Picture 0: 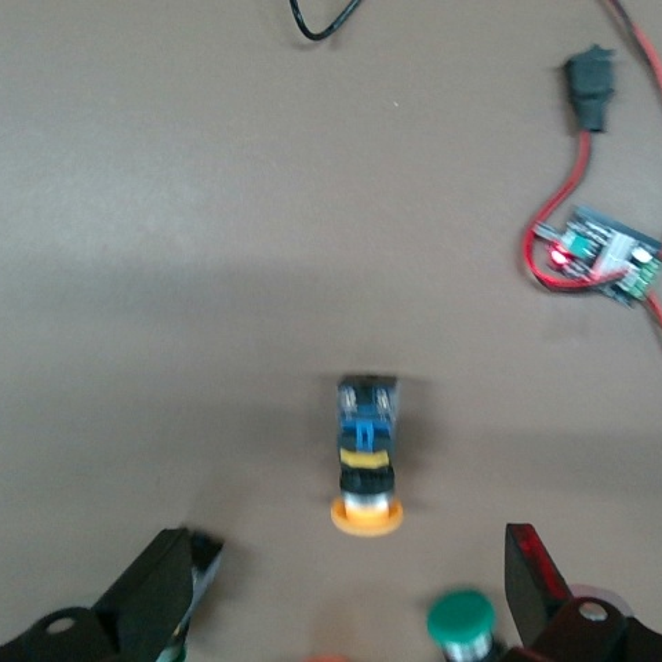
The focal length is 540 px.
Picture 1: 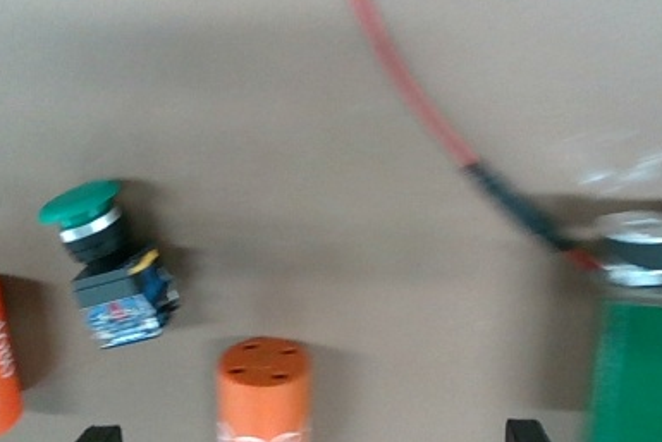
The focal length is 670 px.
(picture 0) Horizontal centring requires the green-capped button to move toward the left.
